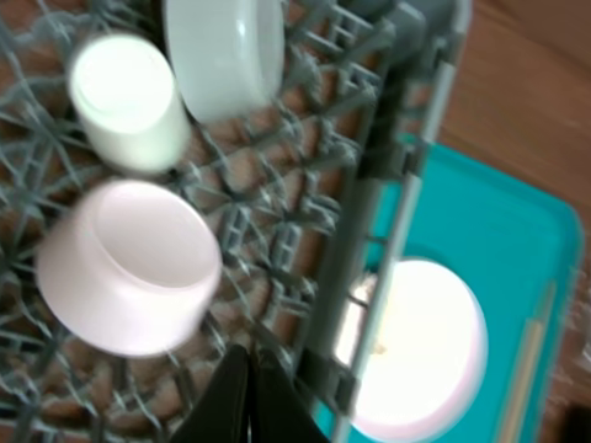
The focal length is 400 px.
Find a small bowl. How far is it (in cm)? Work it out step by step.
Position in the image: (128, 254)
Opposite edges: (72, 331), (193, 209)
Size in pixels = √((193 - 72)² + (331 - 209)²) = 172 px
Physical size ≈ 11.0 cm
Depth = focal length × physical size / size in pixels = 400 × 11.0 / 172 = 25.6 cm
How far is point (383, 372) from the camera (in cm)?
40.9
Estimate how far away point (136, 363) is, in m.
0.334
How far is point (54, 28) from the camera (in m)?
0.301
